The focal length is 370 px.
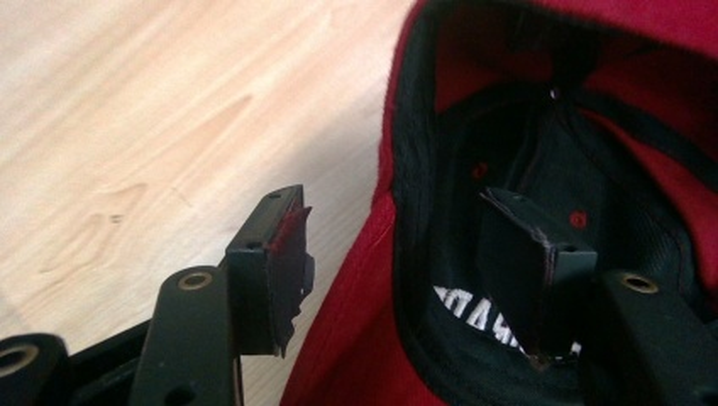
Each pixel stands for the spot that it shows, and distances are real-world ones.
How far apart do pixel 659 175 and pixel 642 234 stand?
1.15 inches

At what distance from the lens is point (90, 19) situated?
220mm

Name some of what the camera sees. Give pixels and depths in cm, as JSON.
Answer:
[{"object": "red cap", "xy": [544, 110], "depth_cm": 18.0}]

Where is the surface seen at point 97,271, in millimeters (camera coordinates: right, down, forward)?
(-125, 32, 174)

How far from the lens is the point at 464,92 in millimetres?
177

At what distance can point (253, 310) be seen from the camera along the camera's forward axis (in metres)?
0.074

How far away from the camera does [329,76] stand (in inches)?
8.01

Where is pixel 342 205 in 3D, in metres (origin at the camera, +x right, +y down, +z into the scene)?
(-0.008, 0.001, 0.181)

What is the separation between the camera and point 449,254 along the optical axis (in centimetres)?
16.6

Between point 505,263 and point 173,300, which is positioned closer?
point 173,300

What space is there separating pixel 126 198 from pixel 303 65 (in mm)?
117

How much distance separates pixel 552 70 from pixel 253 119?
0.501 ft

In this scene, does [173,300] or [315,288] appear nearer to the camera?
[173,300]

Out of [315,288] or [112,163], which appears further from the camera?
[112,163]

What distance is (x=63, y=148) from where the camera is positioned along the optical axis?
19.5cm

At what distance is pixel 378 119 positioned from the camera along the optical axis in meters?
0.195

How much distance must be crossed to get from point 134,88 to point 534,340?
22.7 cm

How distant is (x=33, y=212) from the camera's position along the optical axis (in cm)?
18.4
